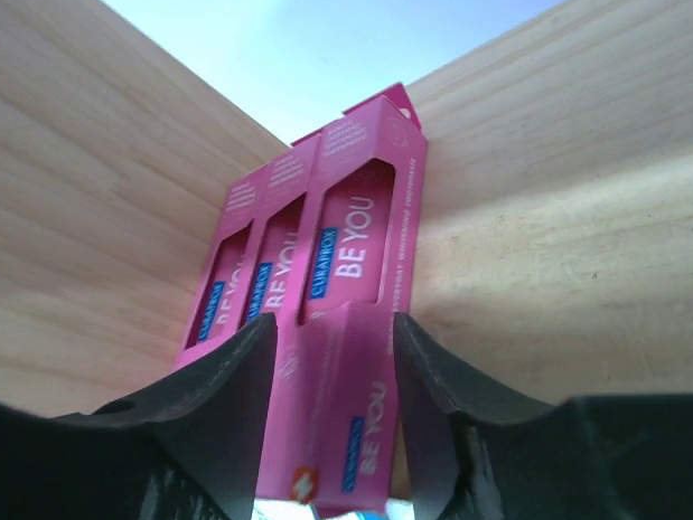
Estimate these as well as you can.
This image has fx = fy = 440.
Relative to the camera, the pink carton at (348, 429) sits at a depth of 13 cm.
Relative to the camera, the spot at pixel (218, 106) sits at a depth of 26 cm.
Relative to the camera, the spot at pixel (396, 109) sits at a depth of 19 cm.
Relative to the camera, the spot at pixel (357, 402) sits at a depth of 14 cm.
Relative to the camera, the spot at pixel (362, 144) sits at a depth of 18 cm.
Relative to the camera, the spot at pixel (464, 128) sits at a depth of 19 cm.
